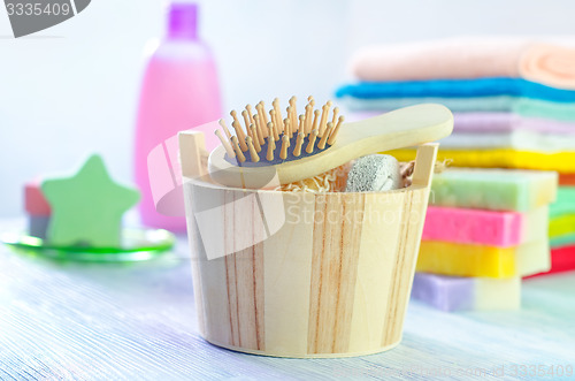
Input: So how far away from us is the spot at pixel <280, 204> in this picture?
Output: 73.6 cm
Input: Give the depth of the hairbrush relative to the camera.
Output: 75.7 cm
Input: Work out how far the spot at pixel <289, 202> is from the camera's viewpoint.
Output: 73.6 cm
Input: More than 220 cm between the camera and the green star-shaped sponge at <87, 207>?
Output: nope
